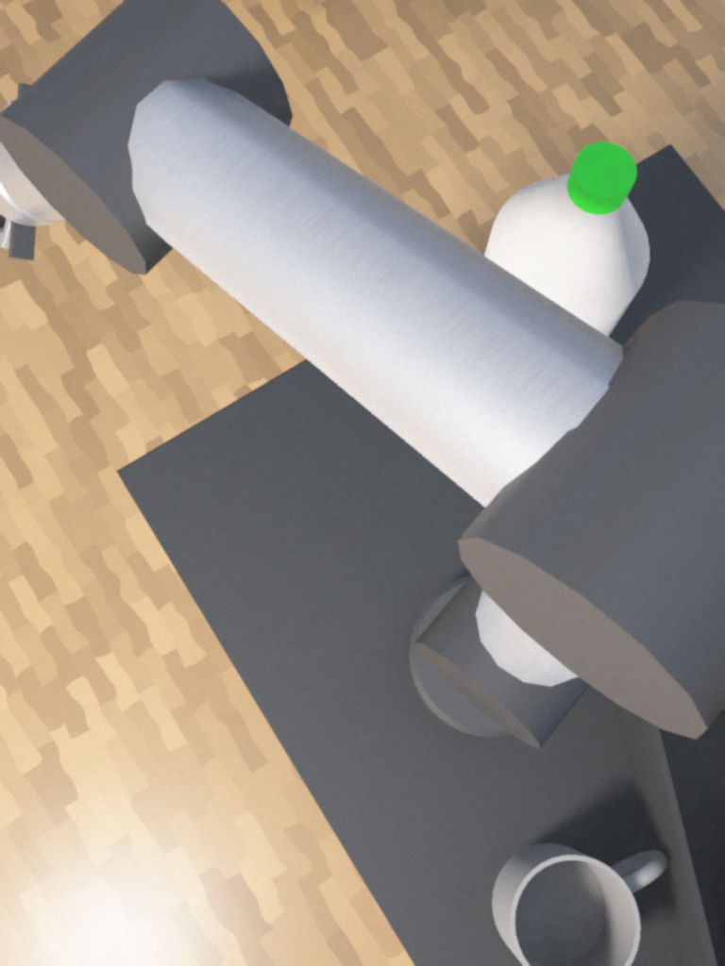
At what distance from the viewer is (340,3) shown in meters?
1.60

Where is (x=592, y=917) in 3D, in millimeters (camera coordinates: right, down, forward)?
(155, 294, 685)

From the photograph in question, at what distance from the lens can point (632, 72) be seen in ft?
5.18

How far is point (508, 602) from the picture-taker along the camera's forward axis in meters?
0.31

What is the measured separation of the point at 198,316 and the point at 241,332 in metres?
0.07

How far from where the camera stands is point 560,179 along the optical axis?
518 mm

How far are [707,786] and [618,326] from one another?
0.35 m

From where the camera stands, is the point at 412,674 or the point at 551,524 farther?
the point at 412,674

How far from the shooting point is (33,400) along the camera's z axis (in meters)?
1.43

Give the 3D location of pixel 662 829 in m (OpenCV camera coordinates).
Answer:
(0.196, 0.226, 0.661)

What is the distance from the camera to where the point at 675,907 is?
2.169 ft

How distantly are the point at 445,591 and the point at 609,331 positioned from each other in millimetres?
220

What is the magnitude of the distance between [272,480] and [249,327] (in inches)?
29.25

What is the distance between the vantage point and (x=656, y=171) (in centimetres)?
83.2

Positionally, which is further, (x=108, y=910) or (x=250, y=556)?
(x=108, y=910)

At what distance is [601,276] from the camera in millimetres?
526

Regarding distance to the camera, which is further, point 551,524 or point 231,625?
point 231,625
